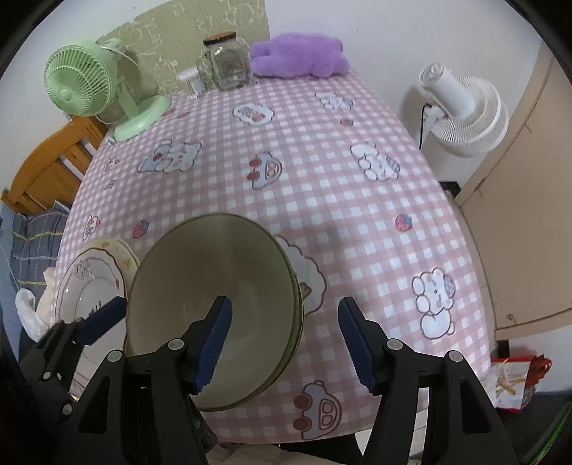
Would pixel <368, 297> be more than 0.36 m from the camera in this shot?

No

Give the depth of pixel <381, 311> relative to the camera.

0.202 m

For this image, is the camera closer to pixel <340, 341> or not, when compared with pixel <340, 132>?

Yes

What distance is pixel <304, 212> from the camera at?

0.253 m

How far is pixel <359, 172> from where the picture was taken?

0.272 m

